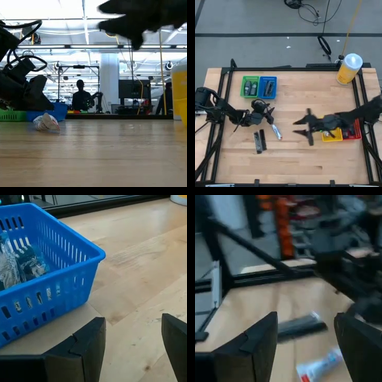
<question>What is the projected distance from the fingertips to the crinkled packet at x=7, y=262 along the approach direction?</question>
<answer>Approx. 2.8 inches.</answer>
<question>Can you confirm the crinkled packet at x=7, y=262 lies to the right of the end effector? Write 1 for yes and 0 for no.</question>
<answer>0</answer>
